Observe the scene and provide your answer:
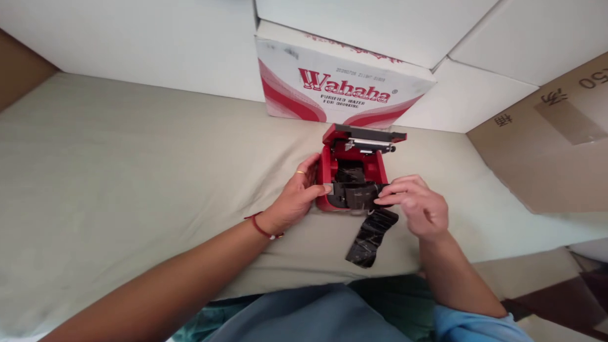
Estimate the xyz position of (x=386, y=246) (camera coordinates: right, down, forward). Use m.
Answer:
(0.160, 0.198, 0.282)

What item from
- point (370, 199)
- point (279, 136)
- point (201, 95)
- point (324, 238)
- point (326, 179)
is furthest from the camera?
point (201, 95)

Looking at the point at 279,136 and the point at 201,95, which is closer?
the point at 279,136

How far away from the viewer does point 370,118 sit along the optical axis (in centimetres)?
39.7

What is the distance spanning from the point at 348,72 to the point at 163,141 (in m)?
0.407

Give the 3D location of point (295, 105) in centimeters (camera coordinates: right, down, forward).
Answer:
(-1.8, -19.6, 36.1)

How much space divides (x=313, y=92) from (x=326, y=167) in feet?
0.694

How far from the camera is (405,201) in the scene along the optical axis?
0.161m

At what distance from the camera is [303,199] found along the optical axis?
22.2 centimetres

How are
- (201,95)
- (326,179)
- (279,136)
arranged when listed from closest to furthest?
1. (326,179)
2. (279,136)
3. (201,95)

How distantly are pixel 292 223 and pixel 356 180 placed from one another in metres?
0.145

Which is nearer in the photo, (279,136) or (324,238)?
(324,238)

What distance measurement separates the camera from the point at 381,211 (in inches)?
10.98

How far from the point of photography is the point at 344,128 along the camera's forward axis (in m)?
0.208

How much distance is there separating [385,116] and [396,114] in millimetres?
28

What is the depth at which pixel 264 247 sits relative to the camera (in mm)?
251

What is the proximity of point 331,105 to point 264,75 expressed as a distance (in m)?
0.143

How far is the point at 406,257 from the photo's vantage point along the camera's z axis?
272mm

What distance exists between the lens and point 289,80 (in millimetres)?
296

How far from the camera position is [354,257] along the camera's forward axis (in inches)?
10.82

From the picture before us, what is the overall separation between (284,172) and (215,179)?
11.5 centimetres

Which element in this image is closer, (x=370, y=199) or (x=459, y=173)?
(x=370, y=199)

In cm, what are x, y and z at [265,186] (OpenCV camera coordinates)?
(-7.0, 3.8, 32.3)
